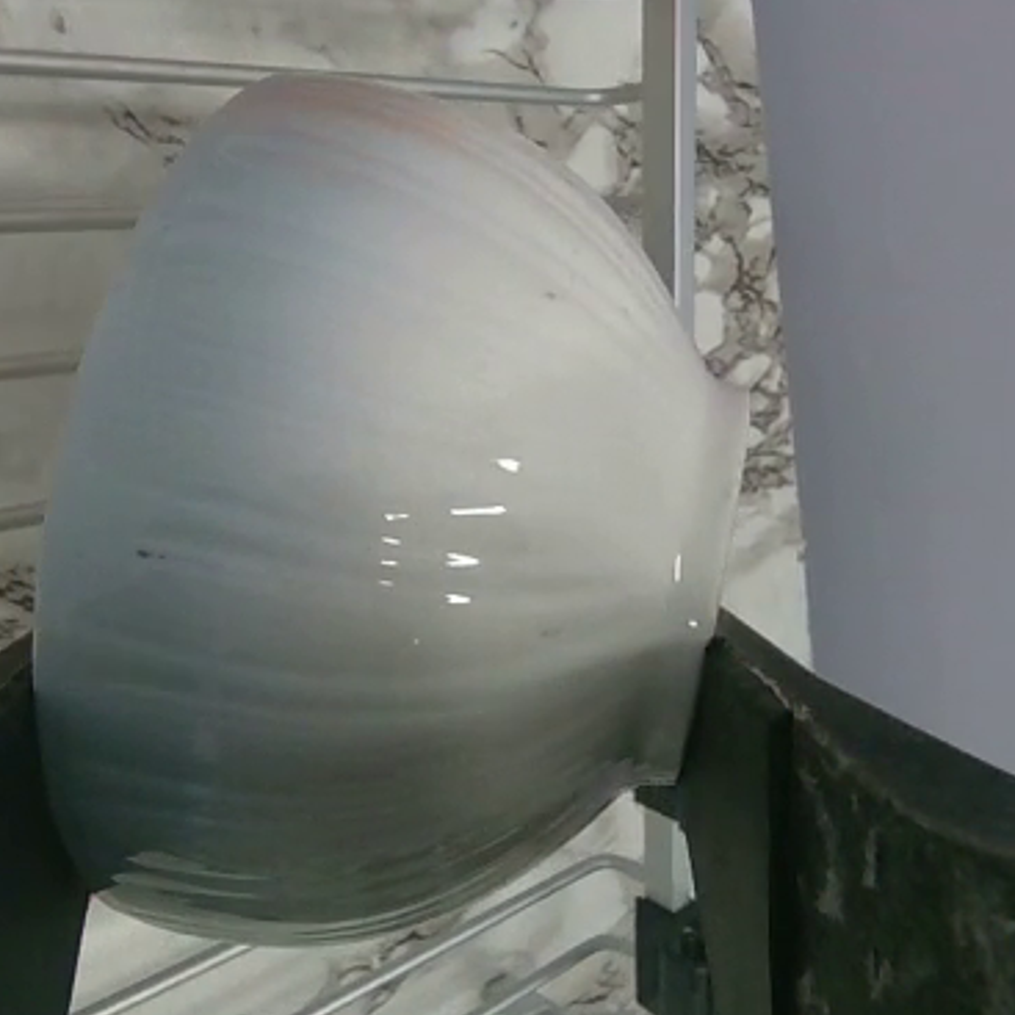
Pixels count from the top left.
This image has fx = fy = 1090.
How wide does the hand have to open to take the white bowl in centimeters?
7.3
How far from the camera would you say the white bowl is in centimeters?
10.4
